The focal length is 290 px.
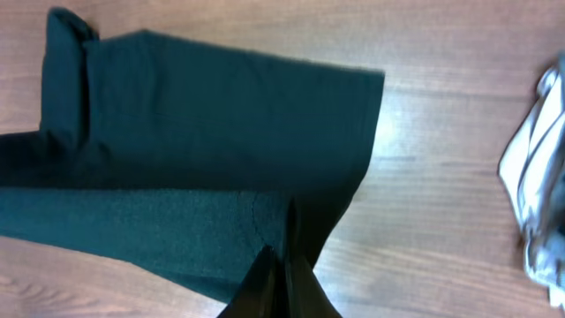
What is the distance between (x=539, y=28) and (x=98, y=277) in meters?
0.72

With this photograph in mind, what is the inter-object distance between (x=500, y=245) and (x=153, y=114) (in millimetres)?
506

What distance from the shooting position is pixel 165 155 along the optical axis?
1.444 ft

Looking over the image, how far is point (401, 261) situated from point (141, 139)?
41.7cm

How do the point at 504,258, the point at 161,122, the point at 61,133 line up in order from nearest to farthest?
the point at 504,258 → the point at 161,122 → the point at 61,133

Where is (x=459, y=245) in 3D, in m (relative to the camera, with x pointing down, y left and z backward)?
(0.109, -0.224, -0.354)

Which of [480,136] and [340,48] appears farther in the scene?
[340,48]

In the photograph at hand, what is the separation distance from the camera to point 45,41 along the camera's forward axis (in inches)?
20.62

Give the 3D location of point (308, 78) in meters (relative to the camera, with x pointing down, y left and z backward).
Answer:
(-0.111, -0.040, -0.400)

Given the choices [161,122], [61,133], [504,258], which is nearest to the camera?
[504,258]

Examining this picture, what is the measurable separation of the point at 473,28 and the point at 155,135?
0.47m

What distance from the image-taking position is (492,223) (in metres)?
0.35

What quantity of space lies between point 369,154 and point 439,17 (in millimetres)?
201

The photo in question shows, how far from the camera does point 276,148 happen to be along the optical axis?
1.318 ft

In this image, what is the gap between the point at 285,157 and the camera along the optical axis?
15.72 inches

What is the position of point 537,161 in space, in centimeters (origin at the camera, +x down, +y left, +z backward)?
(0.4, -28.2, -31.1)

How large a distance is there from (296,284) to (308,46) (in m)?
0.40

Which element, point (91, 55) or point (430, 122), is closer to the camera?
point (430, 122)

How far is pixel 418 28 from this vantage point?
0.38 metres

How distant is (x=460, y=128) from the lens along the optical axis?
360 millimetres

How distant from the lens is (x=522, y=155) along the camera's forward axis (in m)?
0.33

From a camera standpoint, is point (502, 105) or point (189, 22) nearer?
point (502, 105)

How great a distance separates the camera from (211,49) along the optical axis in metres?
0.44
